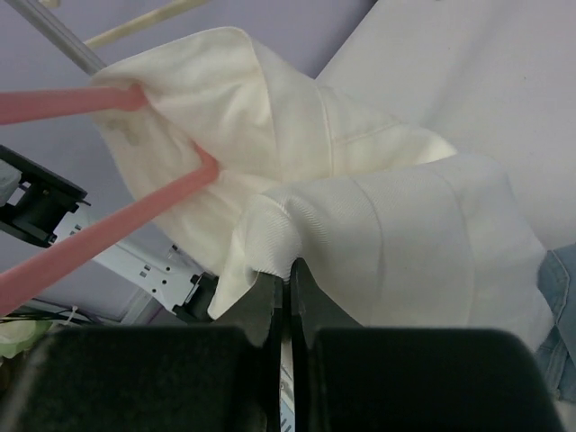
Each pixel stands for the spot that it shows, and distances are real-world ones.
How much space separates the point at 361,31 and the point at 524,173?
1.743 feet

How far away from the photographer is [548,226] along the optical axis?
42.7cm

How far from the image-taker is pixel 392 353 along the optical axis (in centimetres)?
3.3

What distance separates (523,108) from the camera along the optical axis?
0.515m

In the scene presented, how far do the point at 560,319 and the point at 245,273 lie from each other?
0.305 m

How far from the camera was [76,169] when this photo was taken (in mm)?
630

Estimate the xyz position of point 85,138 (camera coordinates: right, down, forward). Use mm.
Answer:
(-363, -144, 617)

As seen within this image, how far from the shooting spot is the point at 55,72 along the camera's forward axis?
55.2cm

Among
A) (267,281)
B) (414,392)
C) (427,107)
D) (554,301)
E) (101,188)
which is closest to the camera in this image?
(414,392)

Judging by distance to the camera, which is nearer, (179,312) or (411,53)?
(179,312)

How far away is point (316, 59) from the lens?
2.739 ft

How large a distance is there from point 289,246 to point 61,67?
24.22 inches

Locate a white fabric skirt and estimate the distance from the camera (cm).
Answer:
(360, 225), 15.2 cm

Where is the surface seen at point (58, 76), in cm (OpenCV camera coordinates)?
(-37.3, -22.9, 55.7)

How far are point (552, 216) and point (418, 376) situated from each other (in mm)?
506

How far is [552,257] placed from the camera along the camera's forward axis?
1.078 feet

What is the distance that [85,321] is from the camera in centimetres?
73.6

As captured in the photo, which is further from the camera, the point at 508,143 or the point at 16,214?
the point at 508,143
